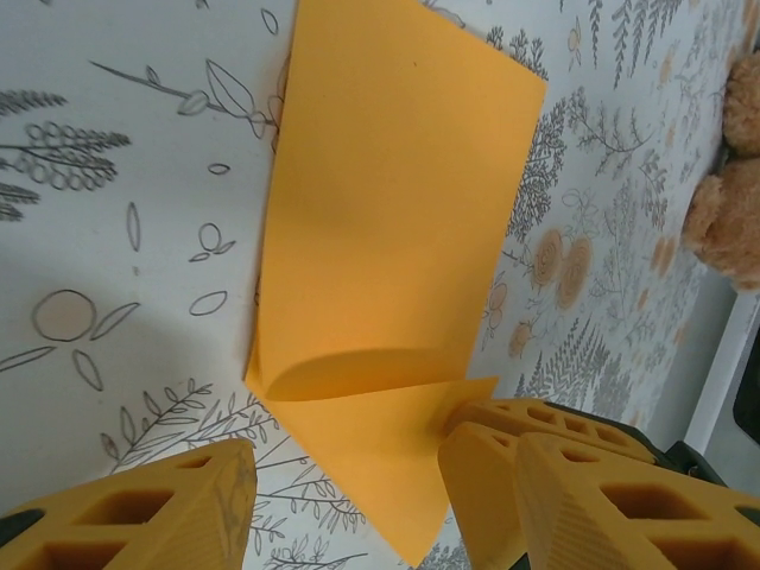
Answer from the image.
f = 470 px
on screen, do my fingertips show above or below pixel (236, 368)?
below
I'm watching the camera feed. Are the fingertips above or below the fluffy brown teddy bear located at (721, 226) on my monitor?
below
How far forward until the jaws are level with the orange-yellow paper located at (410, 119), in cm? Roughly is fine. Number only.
6
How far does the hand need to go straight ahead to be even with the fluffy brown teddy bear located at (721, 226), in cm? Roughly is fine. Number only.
32
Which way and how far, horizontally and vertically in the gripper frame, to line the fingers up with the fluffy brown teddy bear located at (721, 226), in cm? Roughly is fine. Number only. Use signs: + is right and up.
(+30, -5)
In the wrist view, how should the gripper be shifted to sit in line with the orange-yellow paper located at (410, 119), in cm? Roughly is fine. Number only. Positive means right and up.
(+1, +6)
